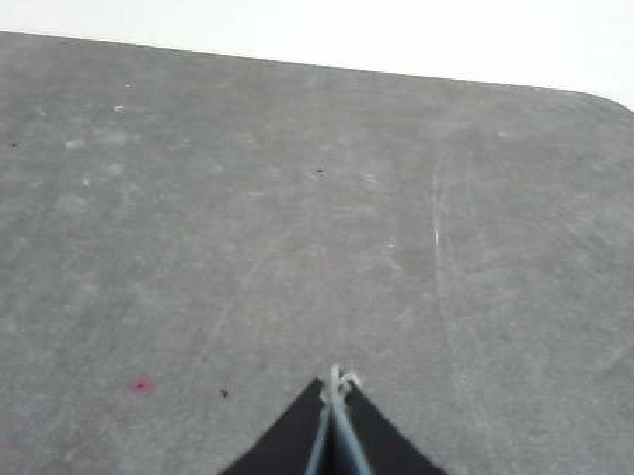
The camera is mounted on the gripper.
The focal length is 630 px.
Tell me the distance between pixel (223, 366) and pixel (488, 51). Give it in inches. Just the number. 22.0
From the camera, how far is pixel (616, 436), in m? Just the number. 0.290
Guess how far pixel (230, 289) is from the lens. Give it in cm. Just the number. 35.6
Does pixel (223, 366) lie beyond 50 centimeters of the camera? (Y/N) N
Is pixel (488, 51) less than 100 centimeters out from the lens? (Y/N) Y
